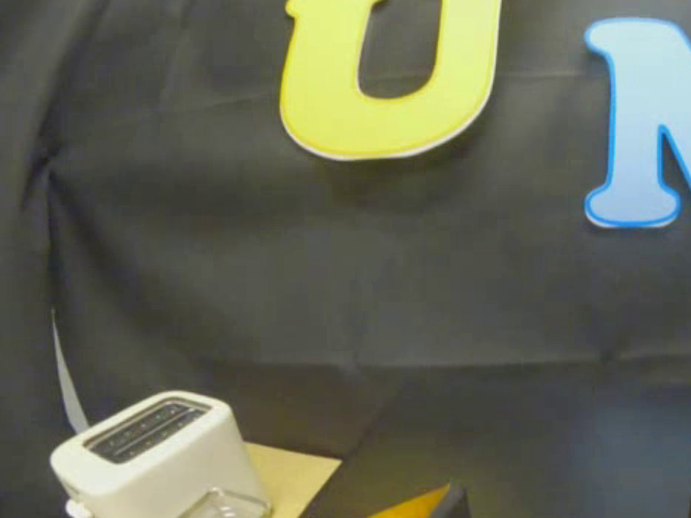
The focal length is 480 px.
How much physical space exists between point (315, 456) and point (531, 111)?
0.615 meters

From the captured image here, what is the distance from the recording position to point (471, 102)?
529mm

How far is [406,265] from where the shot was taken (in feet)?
1.889

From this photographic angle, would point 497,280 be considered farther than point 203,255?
No

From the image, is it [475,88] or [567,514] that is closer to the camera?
[567,514]

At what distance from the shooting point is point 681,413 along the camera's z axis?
0.286m

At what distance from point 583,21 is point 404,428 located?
0.556 meters

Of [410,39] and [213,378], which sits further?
[213,378]

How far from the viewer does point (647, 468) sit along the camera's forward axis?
0.227 metres

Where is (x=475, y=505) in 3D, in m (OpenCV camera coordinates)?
(0.062, 0.165, 0.238)

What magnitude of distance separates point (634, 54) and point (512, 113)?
0.573 feet

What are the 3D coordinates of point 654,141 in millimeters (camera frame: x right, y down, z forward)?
(341, -164, 442)

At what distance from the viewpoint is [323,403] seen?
2.118 feet

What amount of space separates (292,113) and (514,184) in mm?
320

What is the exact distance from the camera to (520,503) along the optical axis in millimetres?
228

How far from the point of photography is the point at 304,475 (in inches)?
24.12

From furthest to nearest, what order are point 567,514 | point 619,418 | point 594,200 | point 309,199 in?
point 309,199 > point 594,200 > point 619,418 > point 567,514

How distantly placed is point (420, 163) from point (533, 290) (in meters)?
0.221

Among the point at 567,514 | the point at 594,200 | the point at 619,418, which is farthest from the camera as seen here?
the point at 594,200

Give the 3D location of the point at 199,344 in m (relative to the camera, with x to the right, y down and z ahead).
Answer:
(-0.245, 0.140, 0.721)

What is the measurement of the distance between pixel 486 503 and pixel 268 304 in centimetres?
46.6

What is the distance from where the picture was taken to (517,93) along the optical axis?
1.666ft

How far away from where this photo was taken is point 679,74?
0.419 metres
